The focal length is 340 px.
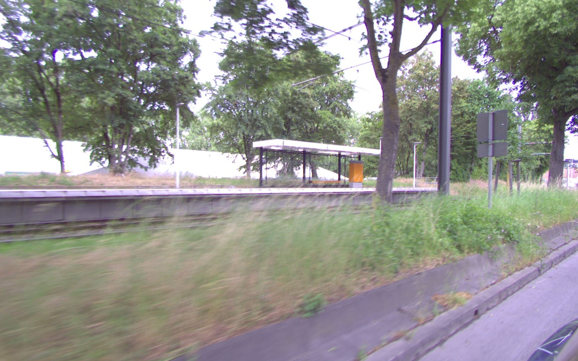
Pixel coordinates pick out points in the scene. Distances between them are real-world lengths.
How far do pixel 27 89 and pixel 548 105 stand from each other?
25861 mm

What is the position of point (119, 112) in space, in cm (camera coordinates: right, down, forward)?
(-855, -330, 1667)

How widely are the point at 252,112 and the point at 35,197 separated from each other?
13.9 meters

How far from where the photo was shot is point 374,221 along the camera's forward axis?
5260 millimetres

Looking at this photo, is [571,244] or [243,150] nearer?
[571,244]

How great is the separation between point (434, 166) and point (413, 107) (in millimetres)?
7644

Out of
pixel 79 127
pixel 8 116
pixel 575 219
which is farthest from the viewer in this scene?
pixel 79 127

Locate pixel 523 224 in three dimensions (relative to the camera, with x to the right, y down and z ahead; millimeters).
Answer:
(4638, 850, 6793)

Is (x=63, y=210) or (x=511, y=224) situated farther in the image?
(x=63, y=210)

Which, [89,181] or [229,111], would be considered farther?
[229,111]

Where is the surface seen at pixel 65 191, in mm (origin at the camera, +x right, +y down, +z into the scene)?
(-7745, 378, 11420)

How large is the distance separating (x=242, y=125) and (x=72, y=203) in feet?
38.1

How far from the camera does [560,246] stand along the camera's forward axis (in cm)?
726

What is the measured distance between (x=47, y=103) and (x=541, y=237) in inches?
812

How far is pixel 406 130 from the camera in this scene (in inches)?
1350

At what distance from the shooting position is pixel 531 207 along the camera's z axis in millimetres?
9256

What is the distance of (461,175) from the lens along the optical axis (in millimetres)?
40947

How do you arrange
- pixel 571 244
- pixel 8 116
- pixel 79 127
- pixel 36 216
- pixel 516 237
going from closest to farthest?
pixel 516 237 → pixel 571 244 → pixel 36 216 → pixel 8 116 → pixel 79 127

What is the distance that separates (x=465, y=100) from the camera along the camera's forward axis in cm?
3925

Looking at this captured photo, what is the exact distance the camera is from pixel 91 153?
74.2ft

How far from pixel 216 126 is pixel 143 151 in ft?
18.0

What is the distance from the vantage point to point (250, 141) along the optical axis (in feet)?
73.7

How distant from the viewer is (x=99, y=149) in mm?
22387
